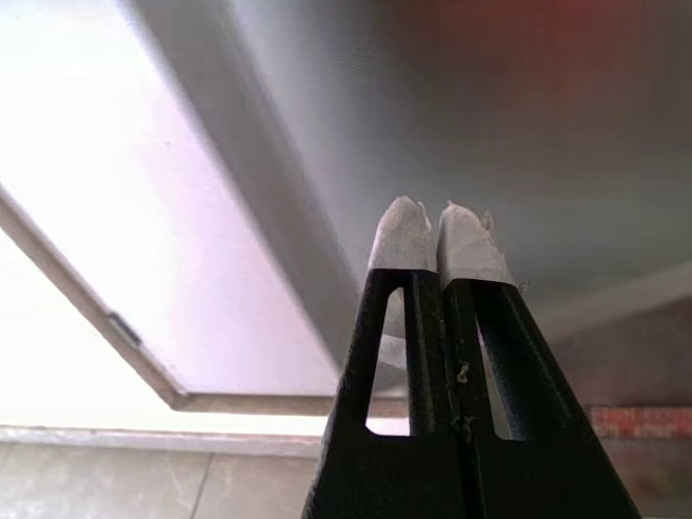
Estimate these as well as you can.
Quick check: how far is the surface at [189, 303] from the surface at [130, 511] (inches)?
about 25.9 in
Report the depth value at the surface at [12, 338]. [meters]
about 1.409 m
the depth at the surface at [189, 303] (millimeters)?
about 1236 mm
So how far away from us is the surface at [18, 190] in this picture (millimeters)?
about 1081 mm
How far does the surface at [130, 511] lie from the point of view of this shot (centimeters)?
about 160.1 cm
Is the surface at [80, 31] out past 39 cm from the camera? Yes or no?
yes
